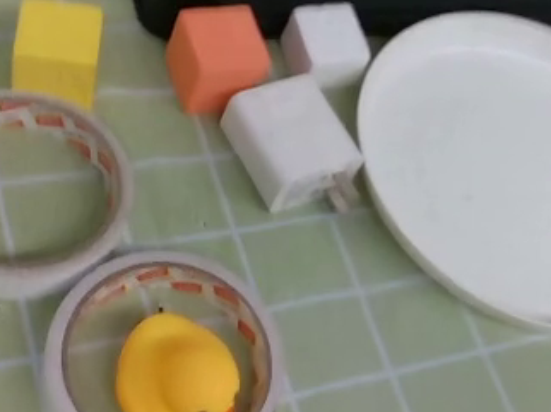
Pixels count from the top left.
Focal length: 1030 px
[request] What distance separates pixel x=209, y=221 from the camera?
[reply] roughly 45.9cm
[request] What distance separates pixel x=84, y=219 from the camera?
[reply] roughly 44.3cm
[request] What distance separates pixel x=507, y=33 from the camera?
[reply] roughly 56.2cm
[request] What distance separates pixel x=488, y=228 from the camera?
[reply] roughly 50.0cm
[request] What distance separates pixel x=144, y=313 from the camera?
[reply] roughly 42.8cm
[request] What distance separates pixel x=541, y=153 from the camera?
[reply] roughly 53.6cm
